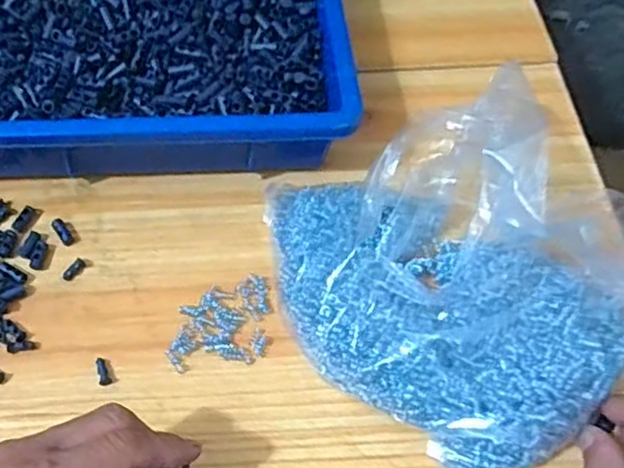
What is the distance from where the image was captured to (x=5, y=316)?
362 millimetres

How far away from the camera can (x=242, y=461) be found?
0.346 m

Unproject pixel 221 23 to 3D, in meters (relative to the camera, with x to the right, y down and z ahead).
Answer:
(-0.063, -0.139, 0.445)

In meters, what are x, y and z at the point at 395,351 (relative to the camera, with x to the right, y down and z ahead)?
(0.043, 0.065, 0.354)

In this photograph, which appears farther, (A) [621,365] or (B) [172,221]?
(B) [172,221]

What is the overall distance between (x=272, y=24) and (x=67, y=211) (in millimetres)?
187

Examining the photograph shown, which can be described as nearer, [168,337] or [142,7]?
[168,337]

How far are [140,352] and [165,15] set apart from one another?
22.9cm

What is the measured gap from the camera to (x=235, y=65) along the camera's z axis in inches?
17.05

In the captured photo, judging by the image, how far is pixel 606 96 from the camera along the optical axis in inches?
44.52

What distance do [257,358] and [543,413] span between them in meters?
0.154

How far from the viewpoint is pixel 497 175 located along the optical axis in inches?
14.41

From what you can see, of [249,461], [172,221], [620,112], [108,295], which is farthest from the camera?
[620,112]

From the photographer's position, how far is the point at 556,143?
0.501 meters

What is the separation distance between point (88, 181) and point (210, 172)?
8.4 centimetres

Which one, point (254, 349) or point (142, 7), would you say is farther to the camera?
point (142, 7)

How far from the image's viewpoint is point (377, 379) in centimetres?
35.0

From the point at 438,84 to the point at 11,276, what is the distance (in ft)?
1.099

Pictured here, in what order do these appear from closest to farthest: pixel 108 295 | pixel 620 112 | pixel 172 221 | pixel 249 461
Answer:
1. pixel 249 461
2. pixel 108 295
3. pixel 172 221
4. pixel 620 112

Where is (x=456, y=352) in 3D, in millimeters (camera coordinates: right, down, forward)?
(76, 65, 360)

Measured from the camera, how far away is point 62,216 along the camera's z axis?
0.407 m

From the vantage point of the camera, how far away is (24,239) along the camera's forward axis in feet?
1.290

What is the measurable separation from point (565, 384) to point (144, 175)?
290mm
